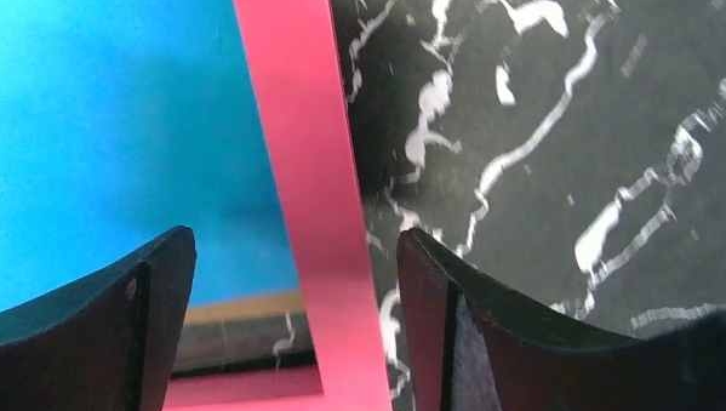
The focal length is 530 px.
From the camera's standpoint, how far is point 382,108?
15.3 cm

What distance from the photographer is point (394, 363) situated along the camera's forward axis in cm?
20.2

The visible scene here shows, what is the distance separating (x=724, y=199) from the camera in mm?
175

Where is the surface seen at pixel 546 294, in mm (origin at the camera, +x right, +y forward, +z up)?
(63, 190, -30)

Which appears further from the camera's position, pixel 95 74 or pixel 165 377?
pixel 95 74

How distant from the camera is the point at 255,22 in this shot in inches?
4.40

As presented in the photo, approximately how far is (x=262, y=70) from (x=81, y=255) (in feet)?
0.33

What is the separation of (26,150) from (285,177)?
8.4 cm

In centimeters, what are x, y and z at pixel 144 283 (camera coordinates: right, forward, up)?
(-4.3, 10.1, -1.5)

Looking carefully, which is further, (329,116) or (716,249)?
(716,249)

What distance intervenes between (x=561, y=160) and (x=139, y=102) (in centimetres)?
12.7

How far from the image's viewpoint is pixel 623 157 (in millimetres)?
165

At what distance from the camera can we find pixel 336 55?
4.60 inches

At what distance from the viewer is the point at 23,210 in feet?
0.52

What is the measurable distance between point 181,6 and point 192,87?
0.02 m

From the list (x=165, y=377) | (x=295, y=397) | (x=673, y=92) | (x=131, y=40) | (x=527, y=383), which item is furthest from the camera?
(x=295, y=397)

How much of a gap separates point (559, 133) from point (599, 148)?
14 millimetres

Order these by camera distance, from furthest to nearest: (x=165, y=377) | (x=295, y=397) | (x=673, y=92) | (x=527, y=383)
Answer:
(x=295, y=397) > (x=673, y=92) > (x=165, y=377) > (x=527, y=383)

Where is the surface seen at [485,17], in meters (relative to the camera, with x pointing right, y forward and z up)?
(0.033, 0.142, 0.051)

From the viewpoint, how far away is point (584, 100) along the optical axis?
15.5 cm

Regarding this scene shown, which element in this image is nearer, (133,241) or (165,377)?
(165,377)

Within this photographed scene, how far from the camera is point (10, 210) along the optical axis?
0.519 ft
